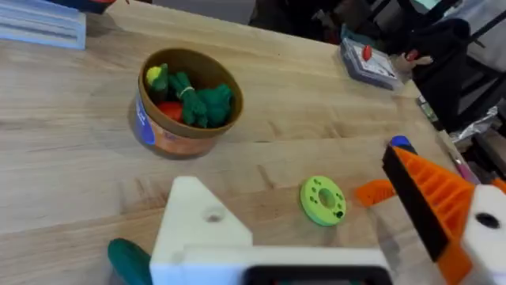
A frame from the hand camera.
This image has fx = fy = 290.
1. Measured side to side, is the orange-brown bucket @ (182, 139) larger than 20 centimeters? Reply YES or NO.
NO
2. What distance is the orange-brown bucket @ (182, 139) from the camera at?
Around 35.9 centimeters
